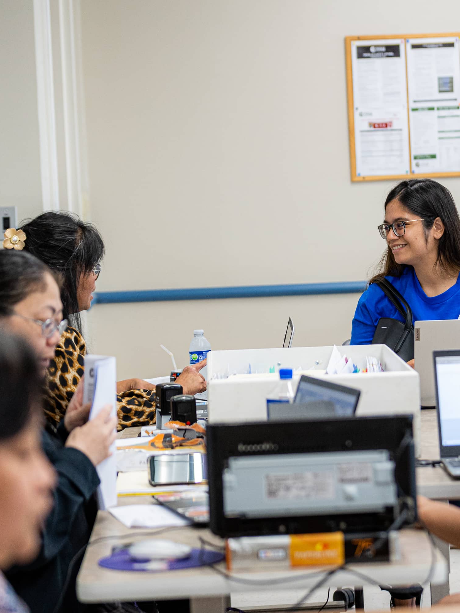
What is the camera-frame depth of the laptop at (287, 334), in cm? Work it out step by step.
Edge pixels: (289, 317), (282, 348)
Actual span across the line of sight ≈ 12.1 cm
Span in the image = sqrt((289 - 282)^2 + (348 - 317)^2) = 32 px
Focal length ≈ 740 px
Distance from the camera = focal length * actual span / span in the image = 740 * 12.1 / 32 = 279.8 cm
